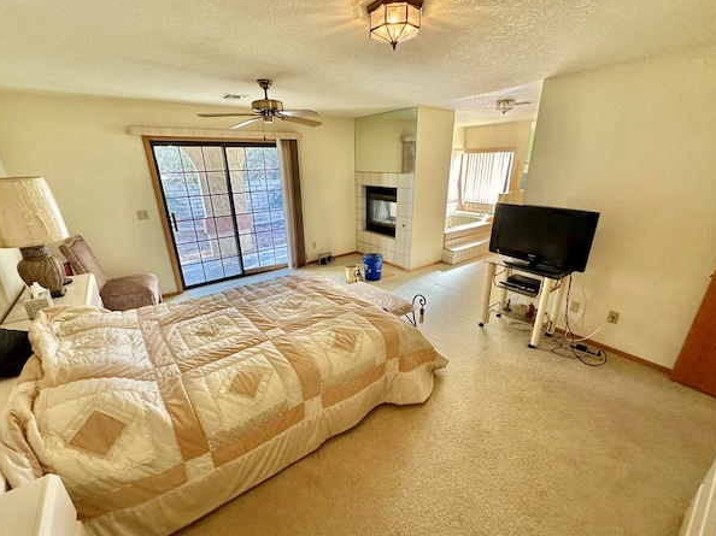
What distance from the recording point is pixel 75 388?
3.83 feet

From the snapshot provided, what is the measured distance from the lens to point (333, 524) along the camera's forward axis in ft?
4.45

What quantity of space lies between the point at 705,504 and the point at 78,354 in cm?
258

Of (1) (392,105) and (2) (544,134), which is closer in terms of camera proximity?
(2) (544,134)

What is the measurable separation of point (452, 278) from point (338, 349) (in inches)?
119

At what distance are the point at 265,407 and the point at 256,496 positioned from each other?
0.50m

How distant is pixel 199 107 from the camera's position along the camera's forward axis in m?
3.51

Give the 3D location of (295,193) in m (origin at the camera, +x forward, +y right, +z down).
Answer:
(4.42, -0.93, -1.11)

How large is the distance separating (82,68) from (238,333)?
220 centimetres

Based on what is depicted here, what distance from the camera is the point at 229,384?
1.40 metres

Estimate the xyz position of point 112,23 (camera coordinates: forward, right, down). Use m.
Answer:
(1.49, -1.23, -1.22)

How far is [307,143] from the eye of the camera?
445 cm

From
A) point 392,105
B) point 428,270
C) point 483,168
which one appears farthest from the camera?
point 483,168

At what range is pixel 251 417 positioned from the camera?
138 cm

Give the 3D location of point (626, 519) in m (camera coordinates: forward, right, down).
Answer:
(1.38, 1.27, 1.19)

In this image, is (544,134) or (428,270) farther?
(428,270)

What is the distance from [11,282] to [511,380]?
3730 millimetres

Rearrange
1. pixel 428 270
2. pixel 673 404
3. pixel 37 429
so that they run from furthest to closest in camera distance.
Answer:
pixel 428 270 > pixel 673 404 > pixel 37 429

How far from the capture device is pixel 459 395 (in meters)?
2.13

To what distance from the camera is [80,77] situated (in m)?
2.31

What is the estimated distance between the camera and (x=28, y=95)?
2.69m

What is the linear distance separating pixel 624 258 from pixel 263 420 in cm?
294

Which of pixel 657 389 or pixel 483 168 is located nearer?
pixel 657 389
